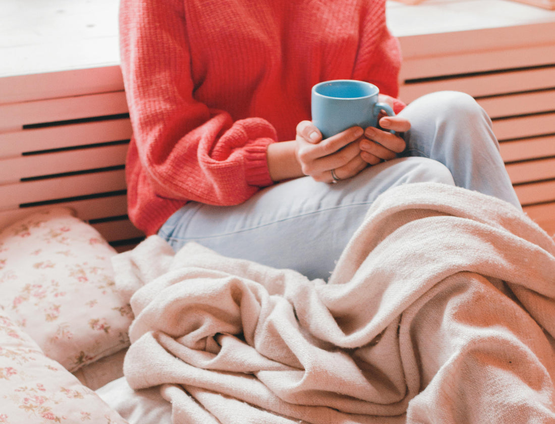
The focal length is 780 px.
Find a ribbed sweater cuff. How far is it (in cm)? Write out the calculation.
Location: (257, 163)
Edge pixels: (257, 185), (259, 139)
Apparent size = √((259 − 257)² + (185 − 139)²) = 46 px
True size ≈ 7.1 cm
Distance = focal length × true size / apparent size = 780 × 7.1 / 46 = 120.4 cm
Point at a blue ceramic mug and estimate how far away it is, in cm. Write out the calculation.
Location: (345, 106)
Edge pixels: (312, 108), (388, 105)
Apparent size = √((388 − 312)² + (108 − 105)²) = 76 px
True size ≈ 10.2 cm
Distance = focal length × true size / apparent size = 780 × 10.2 / 76 = 104.7 cm
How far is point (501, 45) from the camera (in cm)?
153.9
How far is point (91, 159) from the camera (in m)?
1.404
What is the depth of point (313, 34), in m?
1.295
